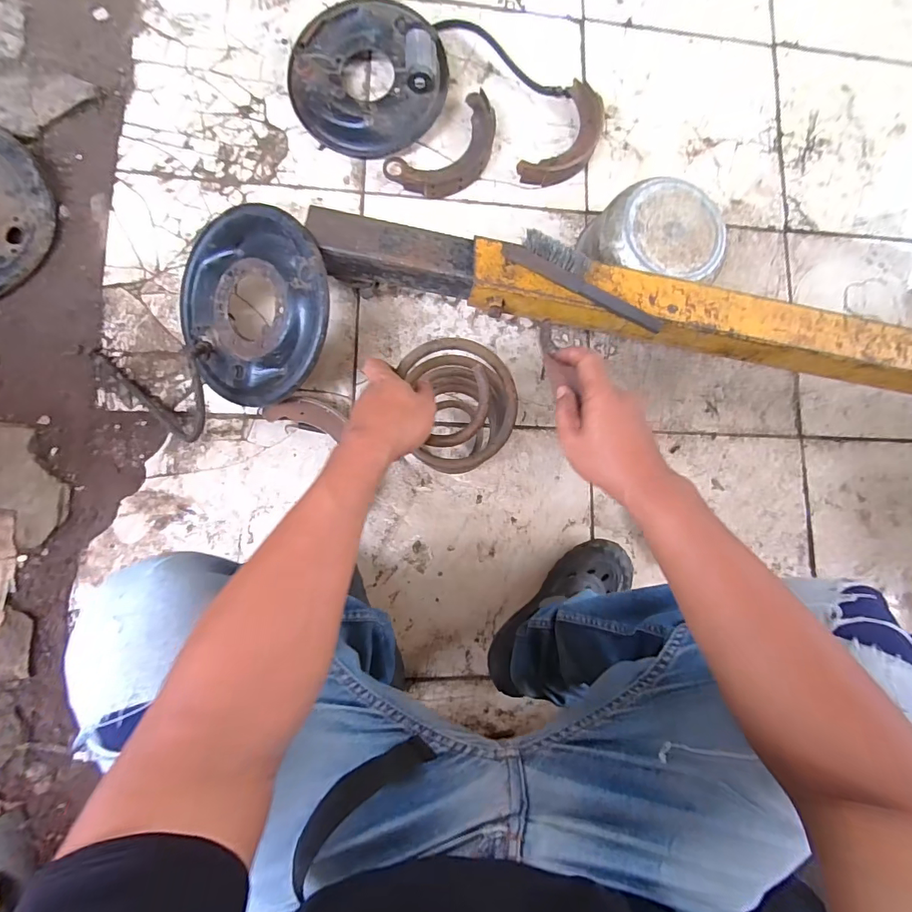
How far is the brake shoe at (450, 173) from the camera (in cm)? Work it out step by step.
Opposite edges: (387, 179), (488, 98)
True size parallel to the image plane ≈ 22.8 cm
Size in pixels = √((488 - 387)² + (179 - 98)²) = 129 px
Focal length ≈ 450 px
Depth = focal length · true size / size in pixels = 450 · 22.8 / 129 = 79.5 cm
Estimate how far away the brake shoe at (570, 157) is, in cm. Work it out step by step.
Opposite edges: (589, 85), (522, 183)
True size parallel to the image plane ≈ 21.8 cm
Size in pixels = √((589 - 522)² + (183 - 85)²) = 119 px
Depth = focal length · true size / size in pixels = 450 · 21.8 / 119 = 82.4 cm
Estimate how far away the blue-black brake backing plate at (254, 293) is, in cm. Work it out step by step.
Opposite edges: (254, 203), (254, 408)
True size parallel to the image plane ≈ 29.4 cm
Size in pixels = 408 - 203 = 205 px
Depth = focal length · true size / size in pixels = 450 · 29.4 / 205 = 64.5 cm
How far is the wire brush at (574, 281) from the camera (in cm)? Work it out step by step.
Opposite edges: (503, 243), (662, 323)
True size parallel to the image plane ≈ 23.9 cm
Size in pixels = √((662 - 503)² + (323 - 243)²) = 178 px
Depth = focal length · true size / size in pixels = 450 · 23.9 / 178 = 60.4 cm
